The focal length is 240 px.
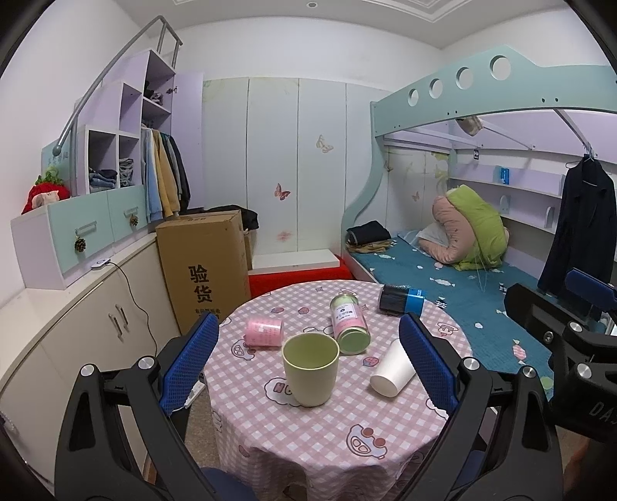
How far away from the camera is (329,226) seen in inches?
78.27

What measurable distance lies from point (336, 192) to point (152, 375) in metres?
1.938

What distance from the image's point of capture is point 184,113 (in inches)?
55.35

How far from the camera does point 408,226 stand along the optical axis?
211.6 centimetres

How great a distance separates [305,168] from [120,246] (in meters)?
1.425

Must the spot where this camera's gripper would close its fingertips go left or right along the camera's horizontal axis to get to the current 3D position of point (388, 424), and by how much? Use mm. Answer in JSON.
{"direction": "right", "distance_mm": 118}

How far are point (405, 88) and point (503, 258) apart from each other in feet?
5.009

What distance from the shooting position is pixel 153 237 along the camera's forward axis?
3.509 feet

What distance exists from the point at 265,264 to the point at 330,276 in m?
0.480

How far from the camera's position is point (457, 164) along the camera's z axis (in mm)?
1933

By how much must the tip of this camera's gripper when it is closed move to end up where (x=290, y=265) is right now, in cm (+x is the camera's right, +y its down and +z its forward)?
(-12.8, 9.3, 157.0)

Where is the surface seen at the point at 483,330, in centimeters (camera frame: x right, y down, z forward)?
(77.4, 36.5, 79.1)

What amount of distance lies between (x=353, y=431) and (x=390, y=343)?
0.731 ft

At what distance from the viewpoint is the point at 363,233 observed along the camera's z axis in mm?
1793

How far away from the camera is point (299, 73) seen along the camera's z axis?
5.096 ft

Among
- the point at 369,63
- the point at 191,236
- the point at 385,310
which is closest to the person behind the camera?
the point at 385,310

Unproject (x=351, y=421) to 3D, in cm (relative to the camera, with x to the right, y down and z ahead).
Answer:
(6.4, 25.7, 27.8)

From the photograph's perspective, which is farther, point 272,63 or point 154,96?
point 272,63

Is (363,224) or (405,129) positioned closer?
(405,129)

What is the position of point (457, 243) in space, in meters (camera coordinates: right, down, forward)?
(1.033, -0.029, 1.411)

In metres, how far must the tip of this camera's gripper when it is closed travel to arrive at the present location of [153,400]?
0.095

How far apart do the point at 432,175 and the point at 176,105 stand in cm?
233.4

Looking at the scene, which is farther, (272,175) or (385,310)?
(272,175)

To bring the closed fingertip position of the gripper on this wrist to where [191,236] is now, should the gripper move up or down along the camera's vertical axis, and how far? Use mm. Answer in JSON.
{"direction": "up", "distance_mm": 90}

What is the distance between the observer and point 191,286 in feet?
3.851

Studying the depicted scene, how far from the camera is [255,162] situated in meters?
1.720

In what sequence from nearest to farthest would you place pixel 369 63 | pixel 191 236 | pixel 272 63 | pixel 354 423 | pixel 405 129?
pixel 354 423 → pixel 191 236 → pixel 405 129 → pixel 272 63 → pixel 369 63
